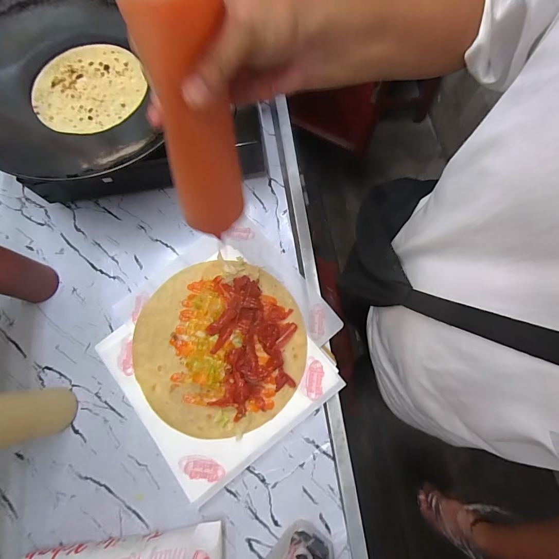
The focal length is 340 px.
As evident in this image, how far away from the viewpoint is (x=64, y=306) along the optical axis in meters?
0.507

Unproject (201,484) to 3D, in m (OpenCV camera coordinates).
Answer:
(-0.103, 0.269, 0.442)

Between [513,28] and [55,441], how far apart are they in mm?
677

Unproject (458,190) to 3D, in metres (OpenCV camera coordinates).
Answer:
(0.159, -0.079, 0.299)

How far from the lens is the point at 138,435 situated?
0.466 metres

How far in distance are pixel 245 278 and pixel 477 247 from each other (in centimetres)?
31.4

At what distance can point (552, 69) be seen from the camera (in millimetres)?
206

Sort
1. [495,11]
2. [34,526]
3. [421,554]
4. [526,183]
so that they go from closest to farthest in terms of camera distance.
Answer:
[526,183] → [495,11] → [34,526] → [421,554]

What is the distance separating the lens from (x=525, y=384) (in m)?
0.247

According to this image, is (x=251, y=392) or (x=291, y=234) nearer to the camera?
(x=251, y=392)

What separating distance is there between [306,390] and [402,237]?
0.243 metres

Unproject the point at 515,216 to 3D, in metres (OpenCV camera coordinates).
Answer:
(0.165, -0.044, 0.236)

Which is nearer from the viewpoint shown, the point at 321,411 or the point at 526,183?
the point at 526,183

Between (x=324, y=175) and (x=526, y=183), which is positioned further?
(x=324, y=175)

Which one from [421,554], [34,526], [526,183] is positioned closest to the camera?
[526,183]

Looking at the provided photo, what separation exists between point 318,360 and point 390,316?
12.0 centimetres

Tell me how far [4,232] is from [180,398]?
0.388 metres

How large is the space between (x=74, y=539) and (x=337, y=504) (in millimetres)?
337

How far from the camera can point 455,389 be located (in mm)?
358

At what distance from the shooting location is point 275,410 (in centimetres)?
46.2

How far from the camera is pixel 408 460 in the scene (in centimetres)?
130.5

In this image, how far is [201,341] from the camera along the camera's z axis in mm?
480

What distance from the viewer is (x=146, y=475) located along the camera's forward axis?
0.452 meters
